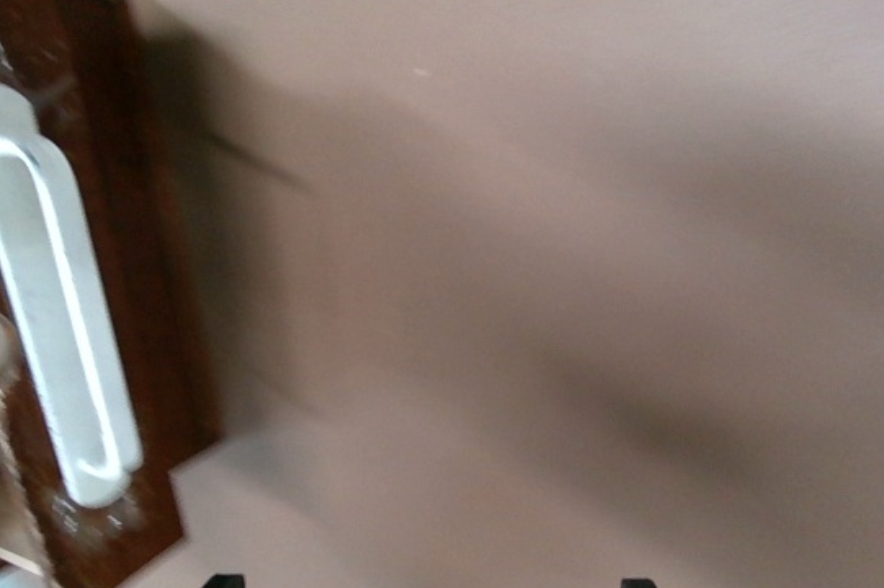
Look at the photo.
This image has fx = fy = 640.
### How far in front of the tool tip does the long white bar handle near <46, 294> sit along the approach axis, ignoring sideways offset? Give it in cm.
About 17 centimetres, forward only.

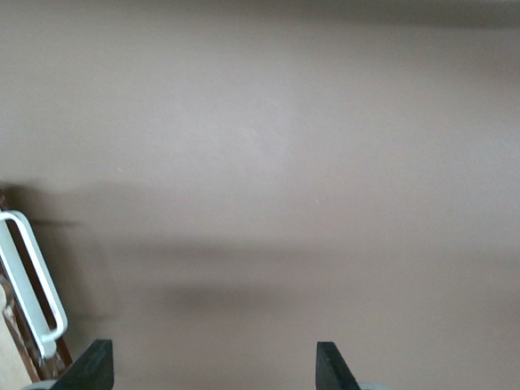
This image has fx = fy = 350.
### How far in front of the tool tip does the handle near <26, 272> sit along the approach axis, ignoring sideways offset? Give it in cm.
About 27 centimetres, forward only.

